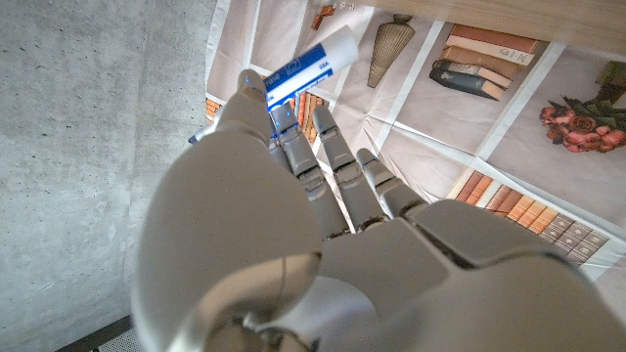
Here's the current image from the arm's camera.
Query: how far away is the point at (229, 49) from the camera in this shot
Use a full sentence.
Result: Along the camera's viewing axis, the point at (229, 49) is 760 mm out.
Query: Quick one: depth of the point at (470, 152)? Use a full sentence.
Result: Relative to the camera, the point at (470, 152) sits at a depth of 385 mm.
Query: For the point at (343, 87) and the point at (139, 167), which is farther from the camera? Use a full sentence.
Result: Seen from the camera, of the point at (343, 87) and the point at (139, 167) the further one is the point at (139, 167).
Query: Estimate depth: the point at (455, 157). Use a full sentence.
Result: The picture puts the point at (455, 157) at a depth of 399 mm.
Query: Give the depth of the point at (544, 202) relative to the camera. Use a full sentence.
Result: Looking through the camera, the point at (544, 202) is about 336 mm away.
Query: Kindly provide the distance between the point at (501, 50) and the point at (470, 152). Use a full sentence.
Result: The point at (470, 152) lies at a distance from the point at (501, 50) of about 152 mm.
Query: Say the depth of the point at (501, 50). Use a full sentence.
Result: As far as I can tell, the point at (501, 50) is 351 mm from the camera.
